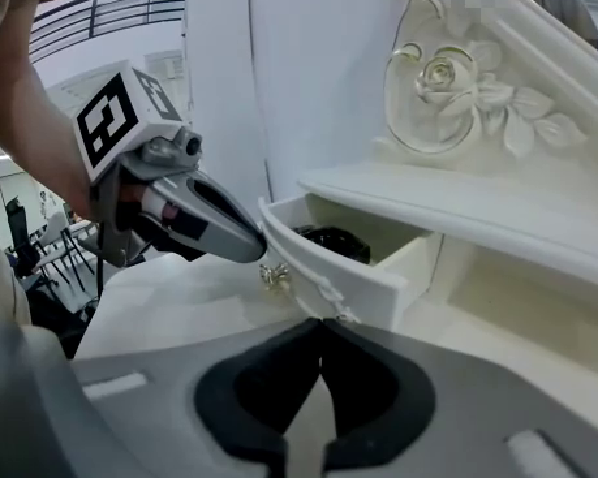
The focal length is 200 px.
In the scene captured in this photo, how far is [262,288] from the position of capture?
0.681 ft

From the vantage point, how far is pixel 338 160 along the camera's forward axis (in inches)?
16.24

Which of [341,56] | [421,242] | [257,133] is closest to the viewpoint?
[421,242]

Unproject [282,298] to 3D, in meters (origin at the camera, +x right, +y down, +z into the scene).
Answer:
(-0.017, 0.058, 0.190)

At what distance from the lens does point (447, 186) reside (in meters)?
0.13

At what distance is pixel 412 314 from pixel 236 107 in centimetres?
87.2

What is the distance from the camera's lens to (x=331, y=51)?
0.30m

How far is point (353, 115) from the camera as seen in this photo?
32.6cm

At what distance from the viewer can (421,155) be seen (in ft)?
0.64

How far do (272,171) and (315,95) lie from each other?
0.42 m

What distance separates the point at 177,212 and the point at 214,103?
75.5cm

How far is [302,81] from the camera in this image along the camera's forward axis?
1.391ft

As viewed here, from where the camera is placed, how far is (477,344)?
0.10m

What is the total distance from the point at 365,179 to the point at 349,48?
31.4 centimetres

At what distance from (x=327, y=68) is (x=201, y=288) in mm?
474

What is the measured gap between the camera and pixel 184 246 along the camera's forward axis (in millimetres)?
184

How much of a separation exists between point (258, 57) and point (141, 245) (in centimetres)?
82.7

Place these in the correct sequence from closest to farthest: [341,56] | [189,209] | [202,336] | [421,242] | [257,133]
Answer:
1. [421,242]
2. [189,209]
3. [202,336]
4. [341,56]
5. [257,133]

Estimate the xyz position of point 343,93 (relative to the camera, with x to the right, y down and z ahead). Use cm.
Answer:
(8.4, -29.3, 32.6)

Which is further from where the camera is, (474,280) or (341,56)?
(341,56)

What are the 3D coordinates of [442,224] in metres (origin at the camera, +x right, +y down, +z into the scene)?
(0.076, -0.006, 0.088)

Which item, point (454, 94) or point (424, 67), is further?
point (424, 67)

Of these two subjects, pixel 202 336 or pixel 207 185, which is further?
pixel 207 185
